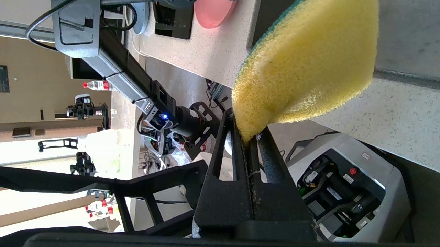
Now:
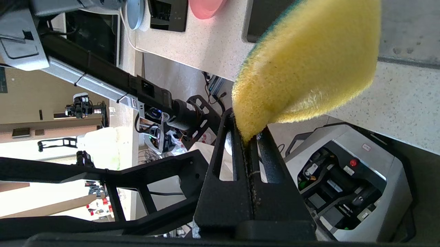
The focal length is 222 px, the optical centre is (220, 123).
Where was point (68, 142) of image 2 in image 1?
[69, 142]
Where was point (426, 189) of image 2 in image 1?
[424, 199]
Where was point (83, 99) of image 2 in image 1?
[84, 100]
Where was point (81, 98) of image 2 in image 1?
[83, 99]
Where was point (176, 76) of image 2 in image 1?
[178, 79]
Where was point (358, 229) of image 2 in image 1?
[356, 237]
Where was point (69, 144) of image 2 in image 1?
[69, 145]
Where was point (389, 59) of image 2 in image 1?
[390, 76]
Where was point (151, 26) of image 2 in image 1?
[156, 32]
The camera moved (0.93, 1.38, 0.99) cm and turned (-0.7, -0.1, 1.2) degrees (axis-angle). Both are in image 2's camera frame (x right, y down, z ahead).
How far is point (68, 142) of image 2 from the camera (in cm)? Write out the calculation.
In image 1: (69, 142)
Lens distortion: small
Corrected for the turn = (69, 142) rotated by (0.7, 0.1, -1.2) degrees = (70, 142)
Parallax in x = 70 - 68 = 2 px, too small to triangulate
Depth ≈ 222.4 cm
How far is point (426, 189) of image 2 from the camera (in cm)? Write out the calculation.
In image 1: (424, 199)
Lens distortion: small
Corrected for the turn = (424, 199) rotated by (0.7, 0.1, -1.2) degrees = (425, 192)
Parallax in y = 192 - 189 = 3 px, too small to triangulate
Depth ≈ 85.9 cm
